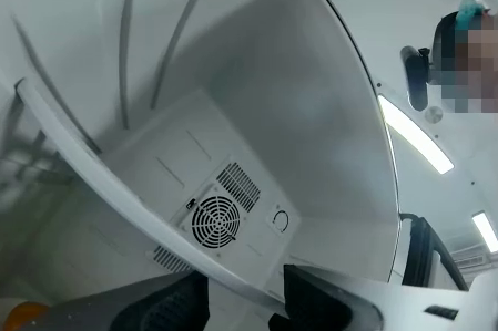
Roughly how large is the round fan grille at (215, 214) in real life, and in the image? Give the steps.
True size ≈ 8.0 cm
Edges: (215, 196), (215, 248)
Size in the image = 248 − 196 = 52 px
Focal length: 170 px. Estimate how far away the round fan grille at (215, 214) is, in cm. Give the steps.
Depth = focal length × true size ÷ size in the image = 170 × 8.0 ÷ 52 = 26.2 cm
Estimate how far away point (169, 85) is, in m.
0.150
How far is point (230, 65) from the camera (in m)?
0.188
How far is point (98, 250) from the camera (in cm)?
15.7
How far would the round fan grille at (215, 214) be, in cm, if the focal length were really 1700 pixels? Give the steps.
Depth = focal length × true size ÷ size in the image = 1700 × 8.0 ÷ 52 = 261.5 cm
